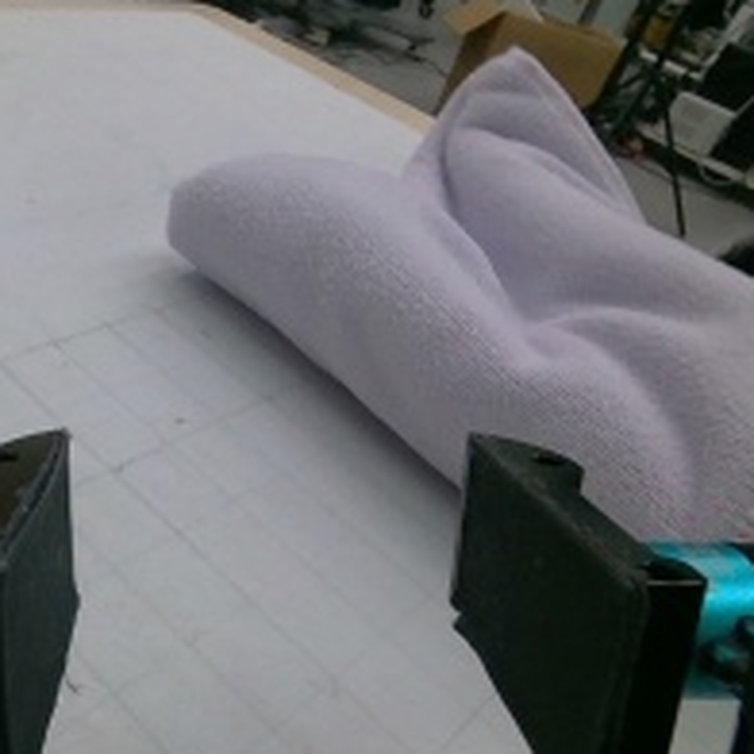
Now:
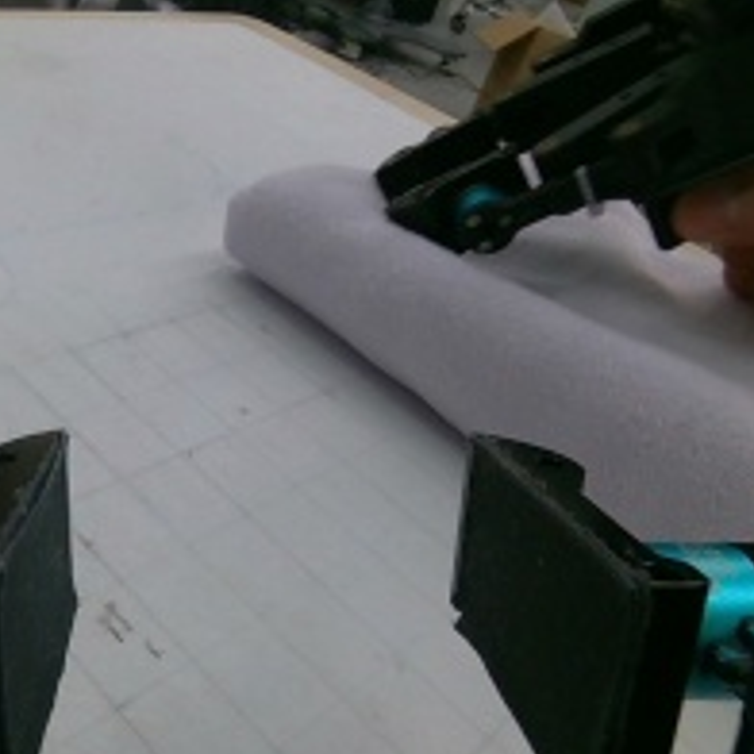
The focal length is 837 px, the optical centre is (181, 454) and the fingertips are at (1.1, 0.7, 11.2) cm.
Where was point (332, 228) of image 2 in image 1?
[288, 221]
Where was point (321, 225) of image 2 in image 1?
[276, 217]
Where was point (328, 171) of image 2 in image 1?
[285, 159]
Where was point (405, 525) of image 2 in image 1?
[345, 538]
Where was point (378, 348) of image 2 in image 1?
[321, 352]
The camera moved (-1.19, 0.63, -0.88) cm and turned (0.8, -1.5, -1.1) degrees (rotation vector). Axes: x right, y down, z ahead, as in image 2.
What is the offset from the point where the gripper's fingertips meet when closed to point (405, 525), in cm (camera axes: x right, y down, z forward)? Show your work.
Match in image 1: (345, 538)
Lens distortion: small
Without the rotation = (345, 538) rotated by (-0.8, 1.5, 1.1) degrees = (366, 554)
Disparity in x = 366 - 405 = -39 px
Pixels from centre = 366 - 181 = 185 px
Depth = (focal length * move right - pixels from centre * move ahead) / disparity = (837 * (-1.19) - 185 * (-0.88)) / (-39) = (-996.03 - (-162.8)) / (-39) = -833.23 / (-39) = 21.4 cm
Right of the camera = (x - centre x) * depth / focal length = (405 - 181) * 21.4 / 837 = 5.7 cm
Down from the camera = (y - centre y) * depth / focal length = (525 - 454) * 21.4 / 837 = 1.8 cm
From the fingertips = (right, down, depth) - fingertips = (5.7, 1.8, 21.4) - (1.1, 0.7, 11.2) = (4.6, 1.1, 10.2) cm
Between the fingers? no
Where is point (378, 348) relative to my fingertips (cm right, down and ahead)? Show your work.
Match in image 1: (321, 352)
Lens distortion: small
Without the rotation = (321, 352) rotated by (-0.8, 1.5, 1.1) degrees = (345, 366)
Disparity in x = 345 - 378 = -33 px
Pixels from centre = 345 - 181 = 164 px
Depth = (focal length * move right - pixels from centre * move ahead) / disparity = (837 * (-1.19) - 164 * (-0.88)) / (-33) = (-996.03 - (-144.32)) / (-33) = -851.71 / (-33) = 25.8 cm
Right of the camera = (x - centre x) * depth / focal length = (378 - 181) * 25.8 / 837 = 6.1 cm
Down from the camera = (y - centre y) * depth / focal length = (348 - 454) * 25.8 / 837 = -3.3 cm
From the fingertips = (right, down, depth) - fingertips = (6.1, -3.3, 25.8) - (1.1, 0.7, 11.2) = (5.0, -4.0, 14.6) cm
Between the fingers? no
